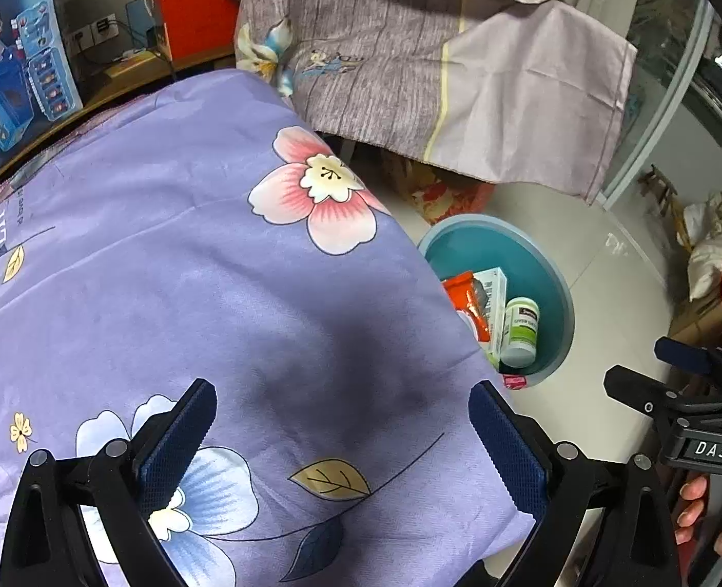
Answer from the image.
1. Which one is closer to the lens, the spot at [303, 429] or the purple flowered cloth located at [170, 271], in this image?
the spot at [303, 429]
